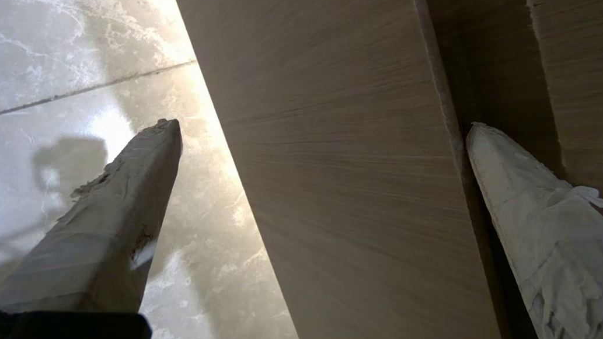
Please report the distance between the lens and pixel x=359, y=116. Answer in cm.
Approximately 16.0 cm.
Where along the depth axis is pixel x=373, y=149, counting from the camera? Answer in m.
Pixel x=373, y=149 sits about 0.159 m away.
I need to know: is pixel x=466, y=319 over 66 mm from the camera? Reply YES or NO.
YES
